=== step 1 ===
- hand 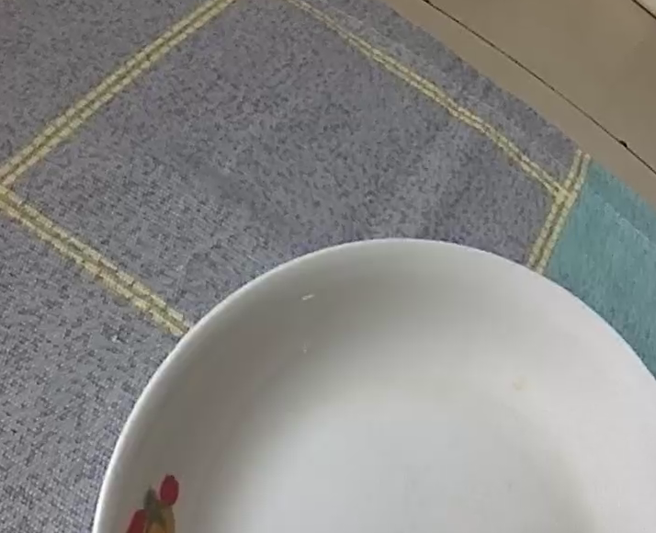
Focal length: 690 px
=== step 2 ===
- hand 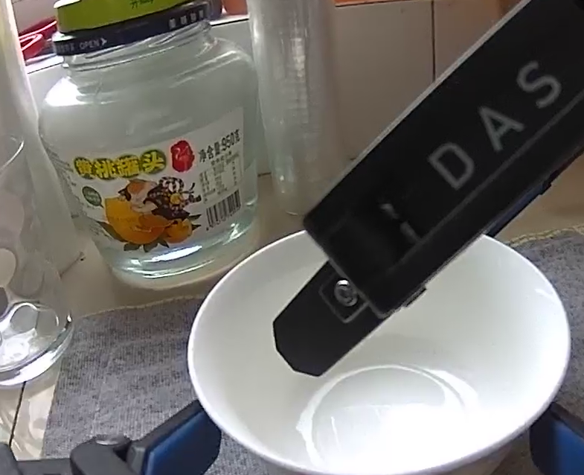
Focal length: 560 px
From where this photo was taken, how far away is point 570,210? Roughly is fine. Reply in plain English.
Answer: 29 cm from the camera.
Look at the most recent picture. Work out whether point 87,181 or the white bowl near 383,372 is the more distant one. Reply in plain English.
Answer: Point 87,181 is more distant.
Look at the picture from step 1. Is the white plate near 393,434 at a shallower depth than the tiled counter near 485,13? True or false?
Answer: true
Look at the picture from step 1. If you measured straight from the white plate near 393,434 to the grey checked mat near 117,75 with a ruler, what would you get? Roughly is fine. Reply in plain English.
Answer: Looks like 15 cm.
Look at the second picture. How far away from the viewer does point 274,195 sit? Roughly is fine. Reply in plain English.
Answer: It's 33 cm away.
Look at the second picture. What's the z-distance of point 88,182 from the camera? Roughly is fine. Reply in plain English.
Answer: Approximately 25 cm.
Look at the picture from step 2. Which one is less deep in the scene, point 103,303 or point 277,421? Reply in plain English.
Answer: Point 277,421 is closer.
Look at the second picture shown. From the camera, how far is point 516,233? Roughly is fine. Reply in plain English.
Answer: The camera is 27 cm from point 516,233.
